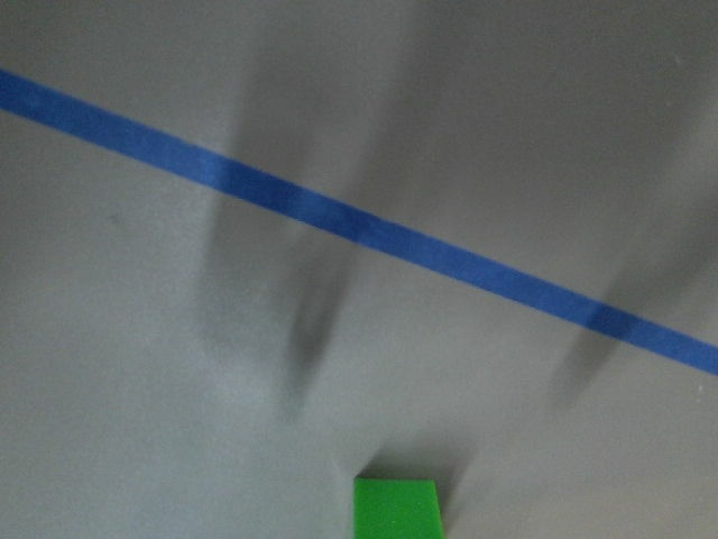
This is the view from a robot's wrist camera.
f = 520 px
| the spot at pixel (226, 180) range from camera | 14.3 cm. |
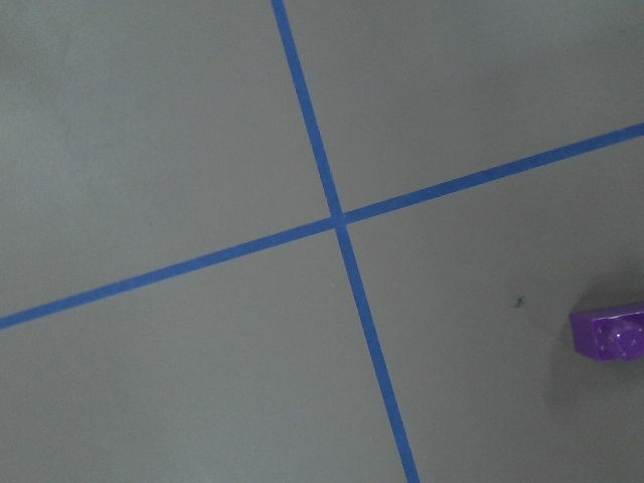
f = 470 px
| the spot at pixel (438, 364) range from camera | 37.8 cm. |
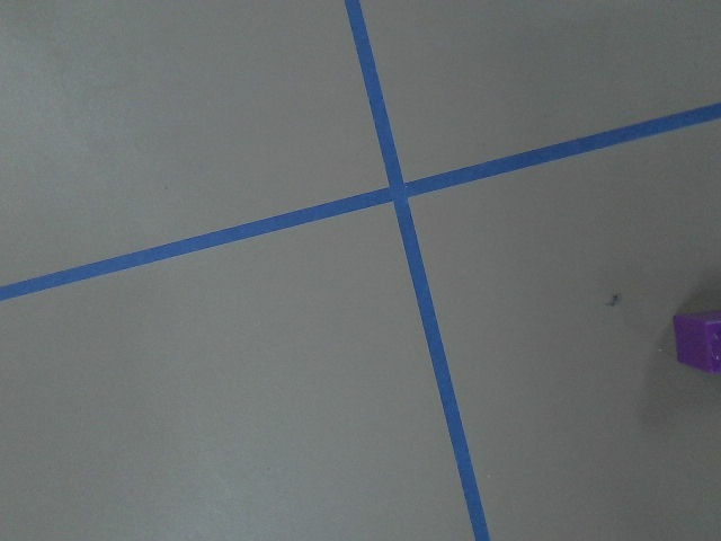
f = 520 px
| the spot at pixel (44, 41) range from camera | 37.1 cm. |
